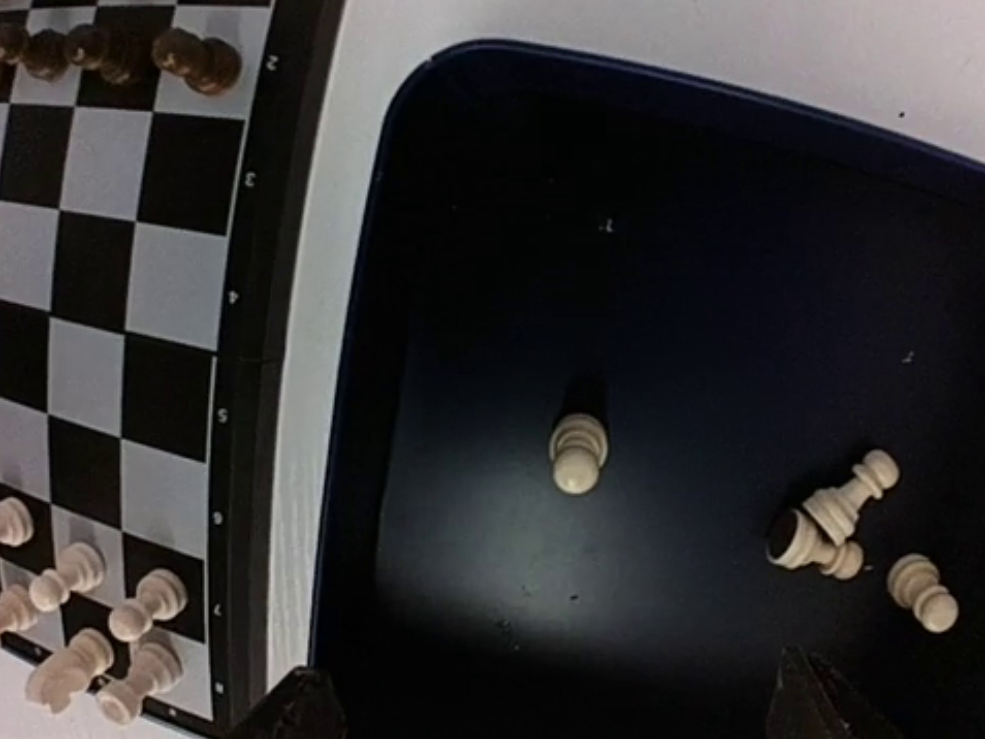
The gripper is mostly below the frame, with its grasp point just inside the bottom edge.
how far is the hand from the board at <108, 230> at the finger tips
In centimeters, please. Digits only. 17.6
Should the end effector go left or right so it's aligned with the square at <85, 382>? left
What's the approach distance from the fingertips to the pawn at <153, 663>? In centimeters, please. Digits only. 6.3
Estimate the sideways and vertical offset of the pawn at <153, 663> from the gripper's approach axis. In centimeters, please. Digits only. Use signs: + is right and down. (-12.9, 8.8)
